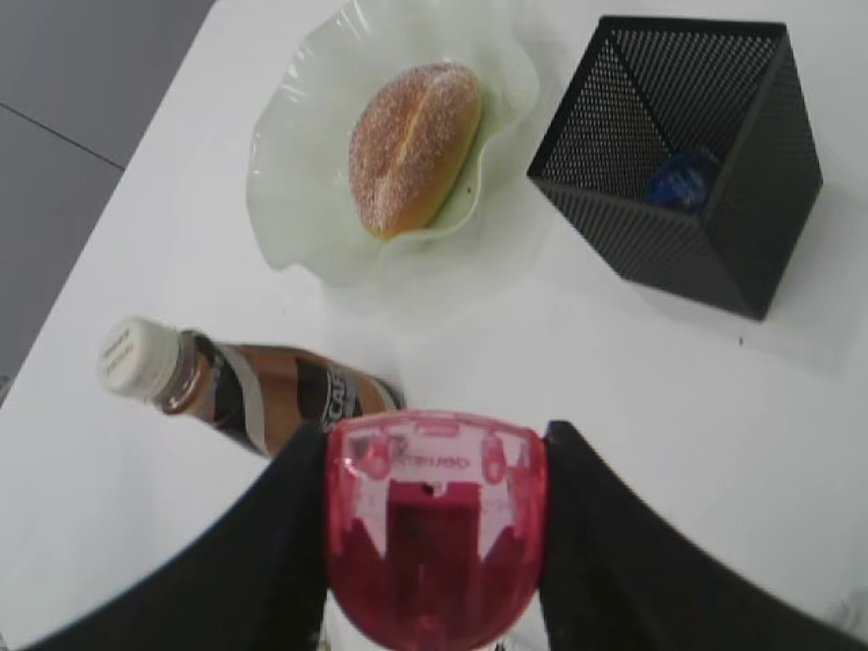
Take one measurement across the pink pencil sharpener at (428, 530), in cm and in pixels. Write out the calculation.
Actual span ≈ 3.3 cm
Endpoints: (327, 530), (545, 530)
Span in the image = 545 − 327 = 218 px
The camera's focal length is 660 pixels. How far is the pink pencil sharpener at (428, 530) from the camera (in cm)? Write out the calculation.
Depth = focal length × actual span ÷ span in the image = 660 × 3.3 ÷ 218 = 10.0 cm
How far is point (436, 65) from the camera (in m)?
0.413
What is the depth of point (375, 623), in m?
0.101
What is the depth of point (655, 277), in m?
0.309
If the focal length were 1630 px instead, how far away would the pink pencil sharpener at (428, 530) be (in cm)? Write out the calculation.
Depth = focal length × actual span ÷ span in the image = 1630 × 3.3 ÷ 218 = 24.7 cm
